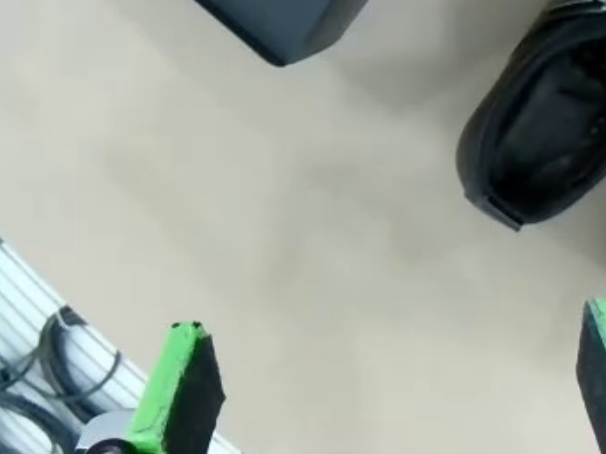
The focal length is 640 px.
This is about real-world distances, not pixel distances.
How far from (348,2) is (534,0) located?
111mm

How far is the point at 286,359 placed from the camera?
1.550 ft

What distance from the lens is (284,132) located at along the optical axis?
41.4cm

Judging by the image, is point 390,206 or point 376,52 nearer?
point 376,52

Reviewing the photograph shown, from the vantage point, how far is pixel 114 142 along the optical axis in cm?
45.4

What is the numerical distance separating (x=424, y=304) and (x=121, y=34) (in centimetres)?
27.9

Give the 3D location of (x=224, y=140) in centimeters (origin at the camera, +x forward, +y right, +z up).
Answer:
(42.8, -5.4, 5.7)

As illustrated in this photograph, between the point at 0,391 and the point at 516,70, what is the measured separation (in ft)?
2.415

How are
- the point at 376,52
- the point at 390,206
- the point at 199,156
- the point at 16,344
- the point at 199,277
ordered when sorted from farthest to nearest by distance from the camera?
the point at 16,344, the point at 199,277, the point at 199,156, the point at 390,206, the point at 376,52

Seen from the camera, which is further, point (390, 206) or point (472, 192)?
point (390, 206)

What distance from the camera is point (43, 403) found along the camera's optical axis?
0.765 meters

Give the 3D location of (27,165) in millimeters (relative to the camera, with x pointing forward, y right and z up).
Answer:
(485, -223, 46)

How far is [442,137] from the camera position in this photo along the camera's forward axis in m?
0.385

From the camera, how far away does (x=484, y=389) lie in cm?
43.5

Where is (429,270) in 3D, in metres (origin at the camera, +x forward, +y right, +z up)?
(0.417, 0.083, -0.029)

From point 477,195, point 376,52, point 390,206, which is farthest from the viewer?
point 390,206

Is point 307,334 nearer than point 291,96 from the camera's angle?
No

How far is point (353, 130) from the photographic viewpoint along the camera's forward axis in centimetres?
40.0

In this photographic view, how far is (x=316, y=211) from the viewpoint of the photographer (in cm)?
42.6

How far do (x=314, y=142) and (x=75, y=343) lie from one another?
46.6 centimetres

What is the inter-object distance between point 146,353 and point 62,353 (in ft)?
0.928

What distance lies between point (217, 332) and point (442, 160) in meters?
0.215

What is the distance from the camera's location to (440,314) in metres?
0.426
